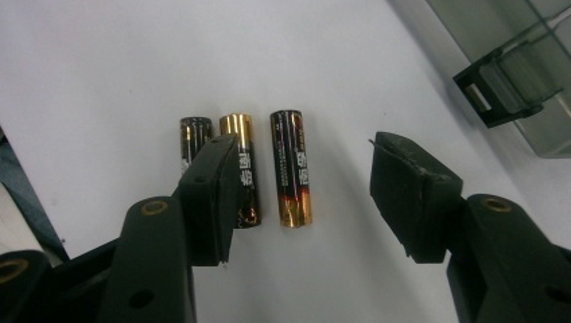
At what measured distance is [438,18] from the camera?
12.9 cm

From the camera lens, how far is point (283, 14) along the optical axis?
137 mm

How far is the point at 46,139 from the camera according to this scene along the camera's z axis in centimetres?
14.6

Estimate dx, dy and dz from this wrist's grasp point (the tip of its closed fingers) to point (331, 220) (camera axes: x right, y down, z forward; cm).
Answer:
(1.2, 2.0, 2.0)

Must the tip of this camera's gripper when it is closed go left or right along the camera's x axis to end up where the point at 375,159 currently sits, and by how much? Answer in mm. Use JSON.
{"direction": "right", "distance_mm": 22}

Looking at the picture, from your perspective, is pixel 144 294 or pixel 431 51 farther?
pixel 431 51

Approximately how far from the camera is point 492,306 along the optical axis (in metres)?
0.053

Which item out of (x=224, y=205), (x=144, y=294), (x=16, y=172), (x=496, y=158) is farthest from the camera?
(x=16, y=172)

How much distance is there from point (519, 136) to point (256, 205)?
4.63 inches

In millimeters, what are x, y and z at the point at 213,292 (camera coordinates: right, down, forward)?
(-34, 62, 137)

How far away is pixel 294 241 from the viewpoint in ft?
0.439

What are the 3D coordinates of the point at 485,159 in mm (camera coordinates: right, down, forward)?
(87, -1, 127)

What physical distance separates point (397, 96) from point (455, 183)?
0.068 meters

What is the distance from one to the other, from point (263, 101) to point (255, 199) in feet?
0.150

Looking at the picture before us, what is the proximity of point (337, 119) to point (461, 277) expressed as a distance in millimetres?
82

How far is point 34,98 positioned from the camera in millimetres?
147

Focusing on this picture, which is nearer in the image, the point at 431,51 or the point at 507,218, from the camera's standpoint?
the point at 507,218

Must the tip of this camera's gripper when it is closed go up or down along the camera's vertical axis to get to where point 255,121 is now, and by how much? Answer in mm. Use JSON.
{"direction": "up", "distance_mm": 25}

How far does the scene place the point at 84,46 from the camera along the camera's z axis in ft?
0.478

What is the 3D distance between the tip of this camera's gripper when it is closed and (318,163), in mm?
23

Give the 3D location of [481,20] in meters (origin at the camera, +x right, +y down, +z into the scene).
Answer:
(0.070, -0.050, 0.104)

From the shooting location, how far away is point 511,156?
0.126m

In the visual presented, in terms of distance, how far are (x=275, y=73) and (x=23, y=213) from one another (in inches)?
9.47

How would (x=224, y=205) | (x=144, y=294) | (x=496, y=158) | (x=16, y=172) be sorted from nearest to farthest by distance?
1. (x=144, y=294)
2. (x=224, y=205)
3. (x=496, y=158)
4. (x=16, y=172)

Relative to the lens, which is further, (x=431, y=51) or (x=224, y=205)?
(x=431, y=51)

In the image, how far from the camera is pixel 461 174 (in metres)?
0.127

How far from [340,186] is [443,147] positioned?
4.8 centimetres
